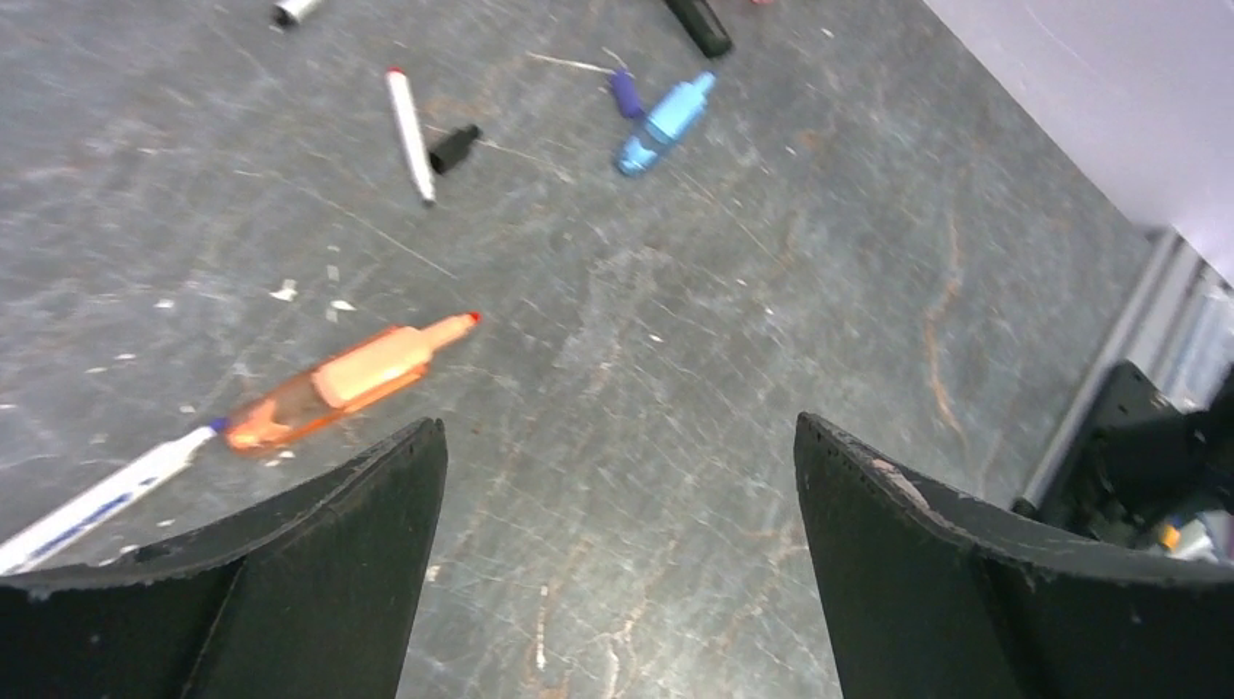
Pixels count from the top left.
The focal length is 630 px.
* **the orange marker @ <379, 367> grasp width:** 2.5 centimeters
